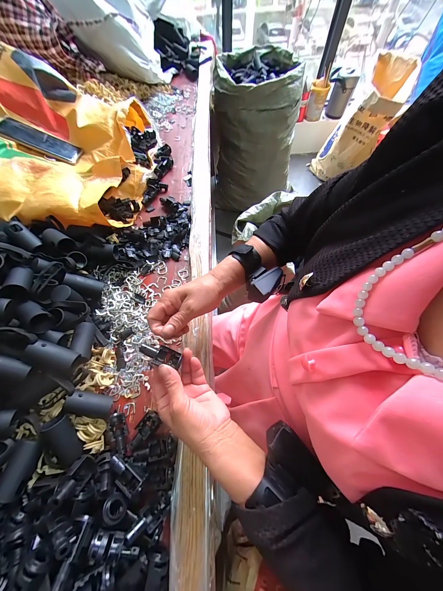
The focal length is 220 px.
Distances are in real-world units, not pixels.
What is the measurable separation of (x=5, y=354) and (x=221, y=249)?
1037 mm

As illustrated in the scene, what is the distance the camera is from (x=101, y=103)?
61.7cm

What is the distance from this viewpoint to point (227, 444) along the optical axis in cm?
23.4

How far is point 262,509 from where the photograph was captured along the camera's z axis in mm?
196

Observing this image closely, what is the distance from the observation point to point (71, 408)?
0.309 metres

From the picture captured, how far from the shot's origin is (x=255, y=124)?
0.933 meters

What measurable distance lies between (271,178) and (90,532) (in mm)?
1353

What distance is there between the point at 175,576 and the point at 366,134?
1641 millimetres

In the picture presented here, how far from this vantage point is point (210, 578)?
0.248 metres

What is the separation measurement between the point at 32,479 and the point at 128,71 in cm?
113.2

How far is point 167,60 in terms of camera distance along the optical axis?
0.830m

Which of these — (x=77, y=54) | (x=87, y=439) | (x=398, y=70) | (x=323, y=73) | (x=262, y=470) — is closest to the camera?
(x=262, y=470)

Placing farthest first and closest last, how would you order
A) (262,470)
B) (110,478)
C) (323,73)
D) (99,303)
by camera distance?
(323,73) → (99,303) → (110,478) → (262,470)

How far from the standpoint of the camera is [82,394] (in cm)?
31.8

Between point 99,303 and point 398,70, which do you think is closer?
point 99,303

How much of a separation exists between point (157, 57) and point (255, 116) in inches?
15.73

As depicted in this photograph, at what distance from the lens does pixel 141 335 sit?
39.3 centimetres

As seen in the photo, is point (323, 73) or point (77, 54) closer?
point (77, 54)

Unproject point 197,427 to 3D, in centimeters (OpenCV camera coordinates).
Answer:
(-2.6, 13.9, 23.2)

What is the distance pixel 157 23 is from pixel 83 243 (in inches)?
38.94

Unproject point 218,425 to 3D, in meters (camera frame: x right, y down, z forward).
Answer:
(-0.003, 0.145, 0.244)

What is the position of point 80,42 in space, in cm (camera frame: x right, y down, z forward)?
(-45.8, -81.9, 71.0)

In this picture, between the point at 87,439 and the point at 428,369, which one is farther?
the point at 87,439
